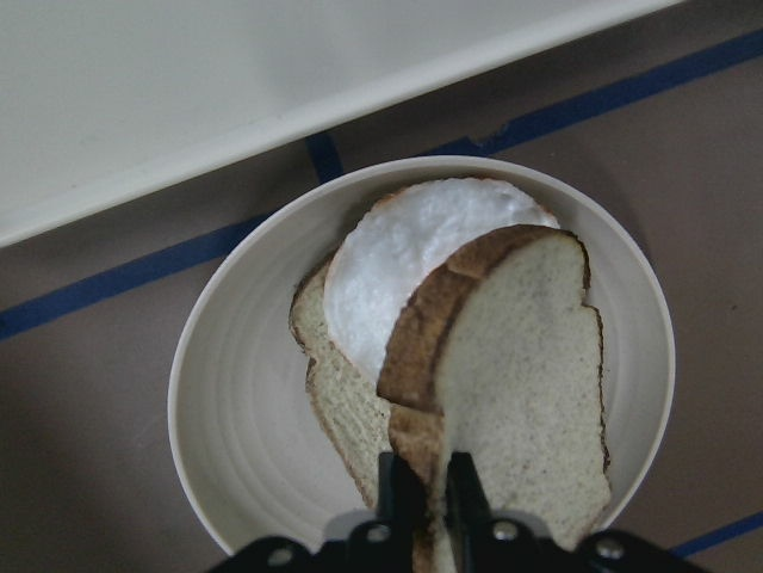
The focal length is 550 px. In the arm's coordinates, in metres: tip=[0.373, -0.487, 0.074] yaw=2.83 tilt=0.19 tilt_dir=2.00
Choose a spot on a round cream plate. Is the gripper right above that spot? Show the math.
Round cream plate: pixel (203, 394)
Where the gripper would land: (424, 486)
Offset right in the image ~ -0.072 m
Offset up in the image ~ 0.006 m
Image right, in the arm's axes = (cos(yaw), sin(yaw)) = (cos(2.83), sin(2.83)) = (-0.952, 0.307)
Image up, in the arm's axes = (-sin(yaw), cos(yaw)) = (-0.307, -0.952)
Move = offset right * image right + offset up * image up = -0.072 * (-0.952, 0.307) + 0.006 * (-0.307, -0.952) = (0.067, -0.028) m
Target = tip + move = (0.373, -0.487) + (0.067, -0.028) = (0.440, -0.515) m
Length of the move = sqrt(0.067**2 + (-0.028)**2) = 0.073 m
Lined up (within 0.02 m)? 0.073 >= 0.02, so no
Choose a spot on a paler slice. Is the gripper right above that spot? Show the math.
Paler slice: pixel (340, 406)
Where the gripper would land: (424, 486)
Offset right in the image ~ -0.022 m
Offset up in the image ~ -0.002 m
Image right, in the arm's axes = (cos(yaw), sin(yaw)) = (cos(2.83), sin(2.83)) = (-0.952, 0.307)
Image up, in the arm's axes = (-sin(yaw), cos(yaw)) = (-0.307, -0.952)
Move = offset right * image right + offset up * image up = -0.022 * (-0.952, 0.307) + (-0.002) * (-0.307, -0.952) = (0.022, -0.005) m
Target = tip + move = (0.373, -0.487) + (0.022, -0.005) = (0.395, -0.492) m
Length of the move = sqrt(0.022**2 + (-0.005)**2) = 0.023 m
Lined up (within 0.02 m)? 0.023 >= 0.02, so no
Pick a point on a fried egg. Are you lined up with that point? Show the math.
Fried egg: pixel (417, 251)
Where the gripper would land: (424, 486)
Offset right in the image ~ 0.007 m
Offset up in the image ~ 0.059 m
Image right, in the arm's axes = (cos(yaw), sin(yaw)) = (cos(2.83), sin(2.83)) = (-0.952, 0.307)
Image up, in the arm's axes = (-sin(yaw), cos(yaw)) = (-0.307, -0.952)
Move = offset right * image right + offset up * image up = 0.007 * (-0.952, 0.307) + 0.059 * (-0.307, -0.952) = (-0.025, -0.054) m
Target = tip + move = (0.373, -0.487) + (-0.025, -0.054) = (0.348, -0.541) m
Length of the move = sqrt((-0.025)**2 + (-0.054)**2) = 0.060 m
Lined up (within 0.02 m)? 0.060 >= 0.02, so no
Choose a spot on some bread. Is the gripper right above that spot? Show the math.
Bread: pixel (526, 359)
Where the gripper would land: (424, 486)
Offset right in the image ~ 0.034 m
Offset up in the image ~ 0.031 m
Image right, in the arm's axes = (cos(yaw), sin(yaw)) = (cos(2.83), sin(2.83)) = (-0.952, 0.307)
Image up, in the arm's axes = (-sin(yaw), cos(yaw)) = (-0.307, -0.952)
Move = offset right * image right + offset up * image up = 0.034 * (-0.952, 0.307) + 0.031 * (-0.307, -0.952) = (-0.042, -0.019) m
Target = tip + move = (0.373, -0.487) + (-0.042, -0.019) = (0.331, -0.506) m
Length of the move = sqrt((-0.042)**2 + (-0.019)**2) = 0.046 m
Lined up (within 0.02 m)? 0.046 >= 0.02, so no
